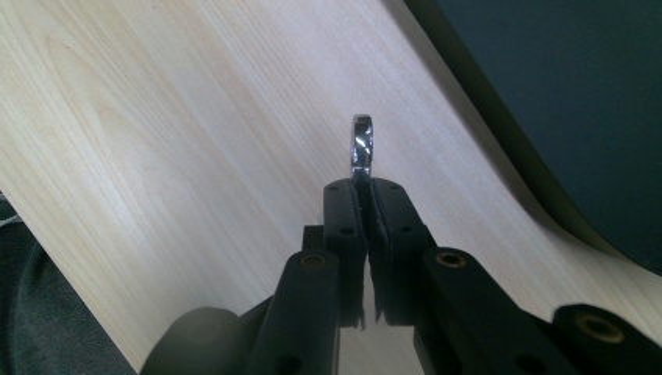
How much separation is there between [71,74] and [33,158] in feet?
0.157

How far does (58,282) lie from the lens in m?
0.232

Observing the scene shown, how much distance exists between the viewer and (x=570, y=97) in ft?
0.491

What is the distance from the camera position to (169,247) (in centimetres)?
17.2

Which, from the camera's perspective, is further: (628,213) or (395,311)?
(628,213)

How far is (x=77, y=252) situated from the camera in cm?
17.5

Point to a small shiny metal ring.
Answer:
(361,146)

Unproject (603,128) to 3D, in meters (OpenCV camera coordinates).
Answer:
(0.121, -0.026, 0.150)

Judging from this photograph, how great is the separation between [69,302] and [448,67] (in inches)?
11.02

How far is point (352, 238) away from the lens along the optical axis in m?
0.079

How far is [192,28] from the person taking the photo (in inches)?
6.36

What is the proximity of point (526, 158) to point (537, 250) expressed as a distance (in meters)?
0.049

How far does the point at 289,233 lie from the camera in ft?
0.546

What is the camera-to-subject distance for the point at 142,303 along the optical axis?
17.6 cm

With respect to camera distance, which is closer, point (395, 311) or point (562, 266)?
point (395, 311)

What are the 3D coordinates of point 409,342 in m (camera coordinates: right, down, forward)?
(0.039, 0.076, 0.166)

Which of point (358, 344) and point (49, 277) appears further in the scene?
point (49, 277)

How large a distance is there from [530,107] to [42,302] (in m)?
0.322
